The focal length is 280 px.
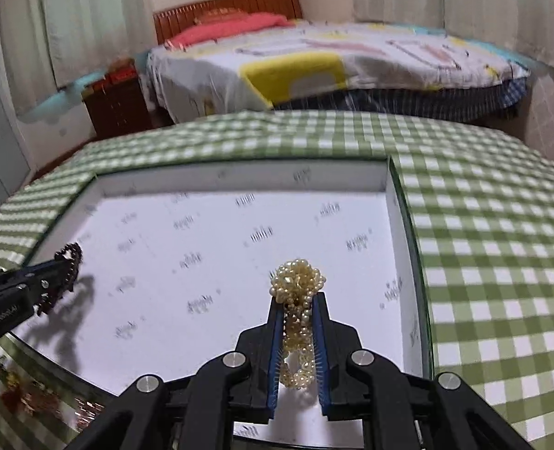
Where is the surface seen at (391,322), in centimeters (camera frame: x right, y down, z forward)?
(6.6, 5.7, 14.9)

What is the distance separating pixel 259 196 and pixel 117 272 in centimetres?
14.3

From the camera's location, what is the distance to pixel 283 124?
41.9 centimetres

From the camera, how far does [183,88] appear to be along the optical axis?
2.844ft

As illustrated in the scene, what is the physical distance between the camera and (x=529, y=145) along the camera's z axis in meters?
1.016

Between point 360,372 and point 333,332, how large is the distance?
21 millimetres

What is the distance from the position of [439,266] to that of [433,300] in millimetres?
30

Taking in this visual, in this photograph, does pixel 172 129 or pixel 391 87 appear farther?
pixel 391 87

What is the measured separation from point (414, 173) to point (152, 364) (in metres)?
0.277

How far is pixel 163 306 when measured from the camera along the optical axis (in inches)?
7.09

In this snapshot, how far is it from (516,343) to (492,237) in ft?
0.316

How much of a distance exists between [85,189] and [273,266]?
0.818 feet

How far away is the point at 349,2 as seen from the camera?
1664 mm

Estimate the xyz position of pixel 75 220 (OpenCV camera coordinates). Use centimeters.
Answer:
(-23.0, -0.7, 26.3)

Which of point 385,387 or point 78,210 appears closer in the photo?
point 385,387

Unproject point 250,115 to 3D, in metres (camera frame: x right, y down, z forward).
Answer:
(-0.046, -0.181, 0.443)

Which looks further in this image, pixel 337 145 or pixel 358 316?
pixel 337 145

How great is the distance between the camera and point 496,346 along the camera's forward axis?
0.397 feet

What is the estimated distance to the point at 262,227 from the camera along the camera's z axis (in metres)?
0.225

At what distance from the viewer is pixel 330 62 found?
0.494 m

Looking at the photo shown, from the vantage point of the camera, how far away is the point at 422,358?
0.334 ft

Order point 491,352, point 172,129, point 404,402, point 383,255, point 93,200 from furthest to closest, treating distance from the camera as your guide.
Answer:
1. point 172,129
2. point 93,200
3. point 383,255
4. point 491,352
5. point 404,402

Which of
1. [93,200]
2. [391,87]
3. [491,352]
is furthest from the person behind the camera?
[391,87]
